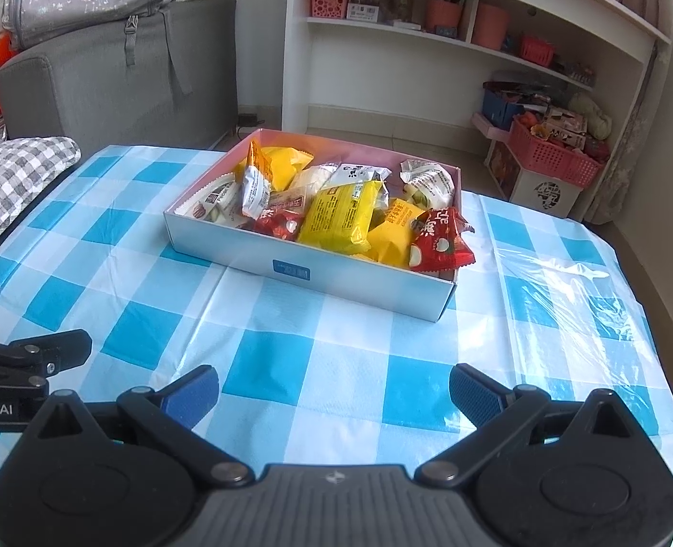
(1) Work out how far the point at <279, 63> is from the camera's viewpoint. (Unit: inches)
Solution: ~42.1 in
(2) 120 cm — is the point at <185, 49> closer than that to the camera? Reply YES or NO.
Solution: YES
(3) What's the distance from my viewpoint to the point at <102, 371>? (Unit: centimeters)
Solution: ~21.9 cm
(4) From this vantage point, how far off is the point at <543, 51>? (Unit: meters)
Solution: ~0.807 m
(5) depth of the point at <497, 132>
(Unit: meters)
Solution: ~1.018 m
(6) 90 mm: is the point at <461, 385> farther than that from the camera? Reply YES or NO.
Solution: YES
